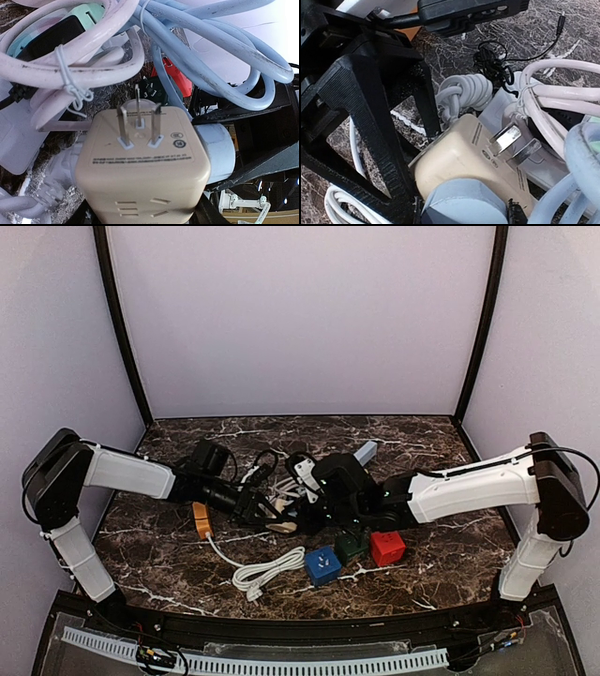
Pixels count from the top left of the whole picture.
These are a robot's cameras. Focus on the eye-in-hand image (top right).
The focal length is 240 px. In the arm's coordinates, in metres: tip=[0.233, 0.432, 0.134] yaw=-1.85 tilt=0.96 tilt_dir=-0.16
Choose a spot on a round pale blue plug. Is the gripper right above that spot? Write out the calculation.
Round pale blue plug: pixel (465, 220)
Spot straight below the gripper: (472, 216)
Error right in the image ≈ 0.001 m
Error up in the image ≈ -0.002 m
Image right, in the arm's axes = (cos(yaw), sin(yaw)) = (cos(-1.85), sin(-1.85)) = (-0.276, -0.961)
Image up, in the arm's axes = (-sin(yaw), cos(yaw)) = (0.961, -0.276)
Move = error right * image right + error up * image up = 0.001 * (-0.276, -0.961) + (-0.002) * (0.961, -0.276) = (-0.002, 0.000) m
New position = tip + move = (0.233, 0.432) + (-0.002, 0.000) = (0.231, 0.432) m
Distance to move = sqrt((-0.002)^2 + 0.000^2) = 0.002 m
Lined up (within 0.02 m)? 0.002 < 0.02, so yes
